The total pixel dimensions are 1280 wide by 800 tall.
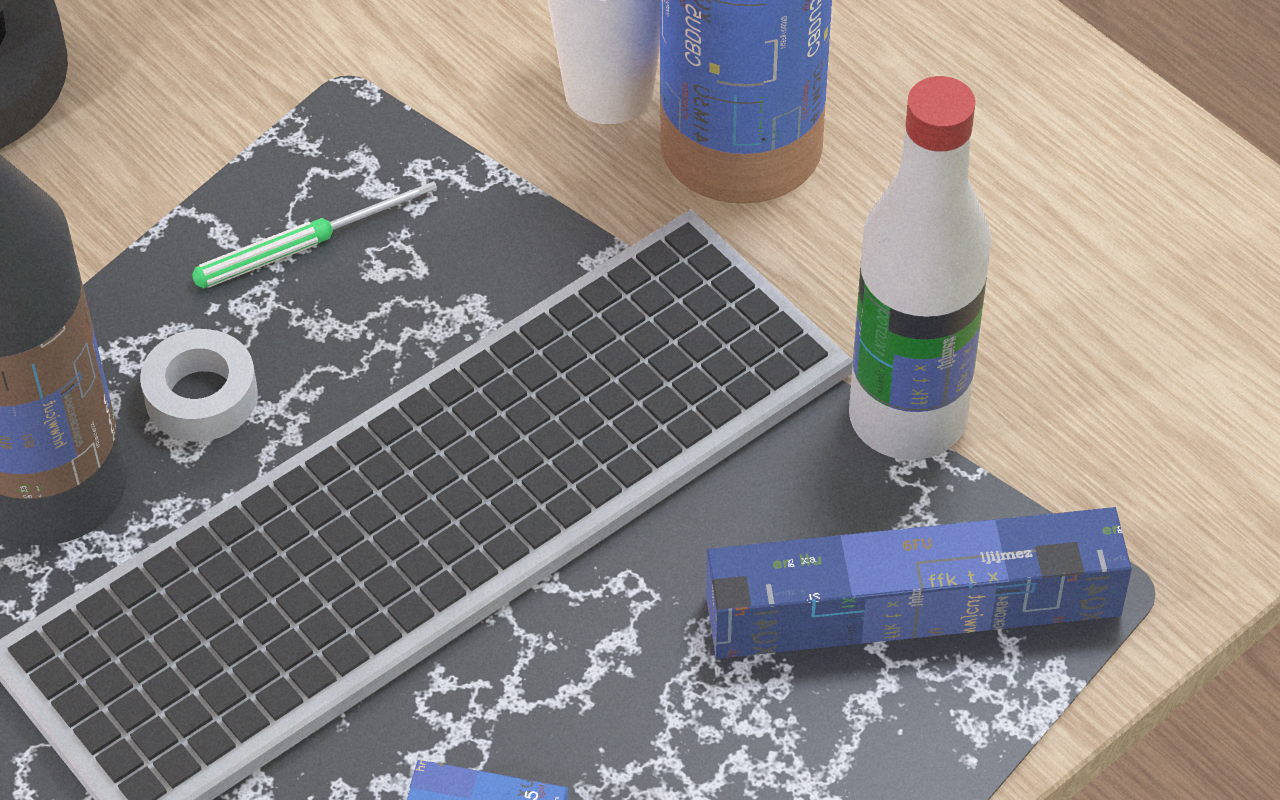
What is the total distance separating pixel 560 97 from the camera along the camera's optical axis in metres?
1.677

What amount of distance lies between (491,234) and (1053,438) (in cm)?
31.5

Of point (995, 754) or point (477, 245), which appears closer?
point (995, 754)

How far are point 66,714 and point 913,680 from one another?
396 millimetres

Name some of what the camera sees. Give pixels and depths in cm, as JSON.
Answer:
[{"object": "box", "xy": [916, 582], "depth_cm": 143.2}]

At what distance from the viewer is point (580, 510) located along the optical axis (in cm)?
148.9

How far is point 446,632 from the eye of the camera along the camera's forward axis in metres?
1.454

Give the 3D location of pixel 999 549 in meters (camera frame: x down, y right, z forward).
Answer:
(0.070, 0.169, 1.443)

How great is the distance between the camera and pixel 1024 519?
1.453 metres

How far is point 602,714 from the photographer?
1.440m

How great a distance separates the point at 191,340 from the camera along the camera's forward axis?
1.551 metres

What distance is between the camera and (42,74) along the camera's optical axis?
1647 mm

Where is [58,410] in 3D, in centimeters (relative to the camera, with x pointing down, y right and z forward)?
(0.5, -27.0, 142.4)

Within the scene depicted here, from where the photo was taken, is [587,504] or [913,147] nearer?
[913,147]

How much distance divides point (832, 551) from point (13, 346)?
39.0 cm

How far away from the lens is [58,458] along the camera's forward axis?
144.9 centimetres

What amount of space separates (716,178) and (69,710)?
44.6cm
